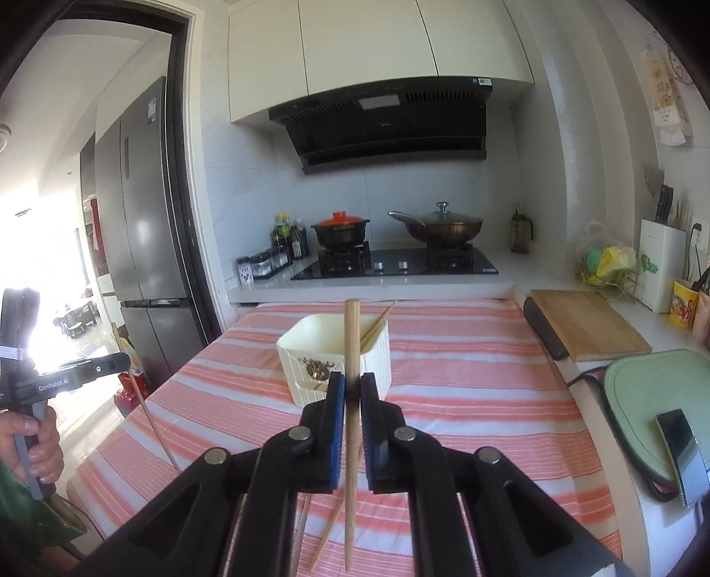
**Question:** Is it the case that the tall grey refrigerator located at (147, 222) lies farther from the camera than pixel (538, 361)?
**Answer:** yep

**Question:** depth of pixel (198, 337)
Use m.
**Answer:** Maybe 1.084 m.

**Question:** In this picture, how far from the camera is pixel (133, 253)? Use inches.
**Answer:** 41.0 in, roughly.

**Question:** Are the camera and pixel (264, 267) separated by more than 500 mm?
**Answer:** yep

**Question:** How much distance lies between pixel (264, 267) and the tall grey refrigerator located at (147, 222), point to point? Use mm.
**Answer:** Somewhere around 620 mm.

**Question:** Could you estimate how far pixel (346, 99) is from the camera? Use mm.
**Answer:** It's roughly 811 mm from the lens.

